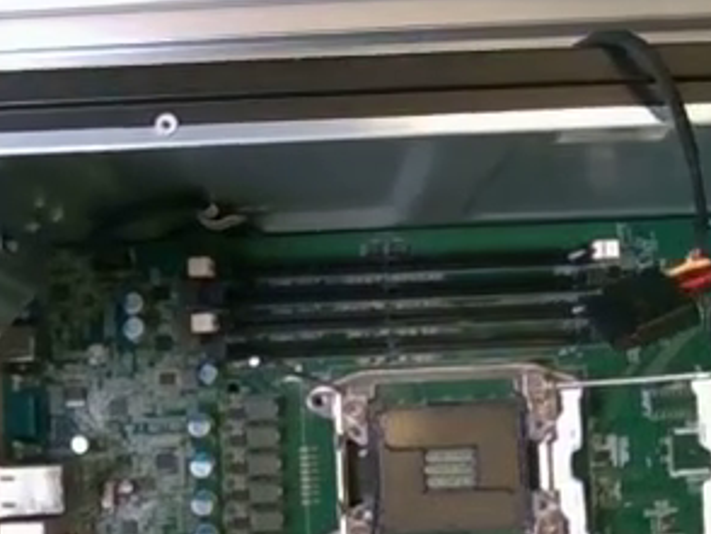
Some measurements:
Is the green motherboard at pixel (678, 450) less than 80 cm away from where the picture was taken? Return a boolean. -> True
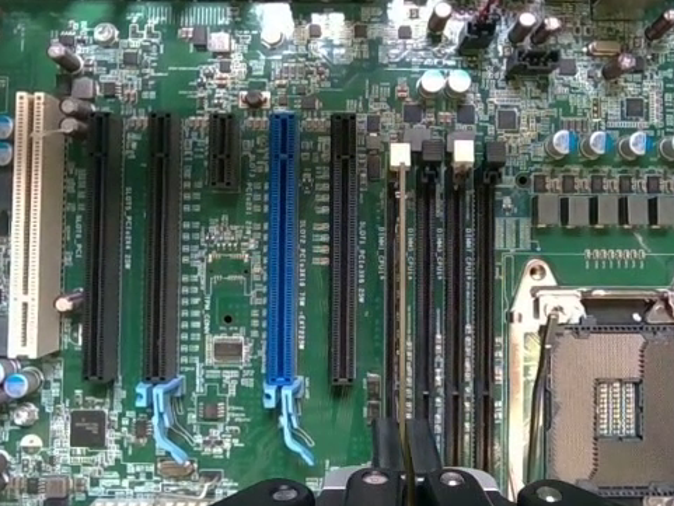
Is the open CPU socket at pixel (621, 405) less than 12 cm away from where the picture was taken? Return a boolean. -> False
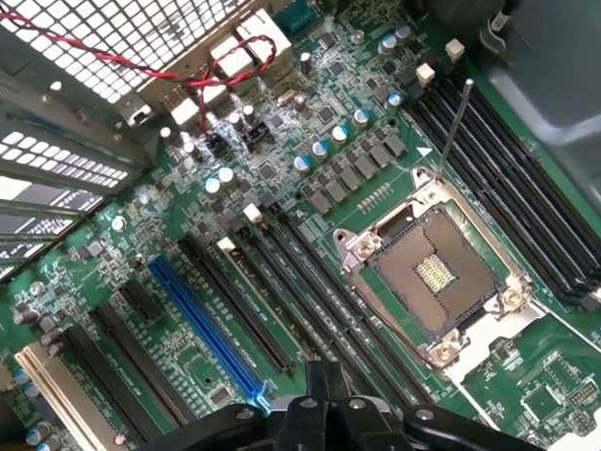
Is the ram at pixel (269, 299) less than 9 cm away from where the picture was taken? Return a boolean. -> False
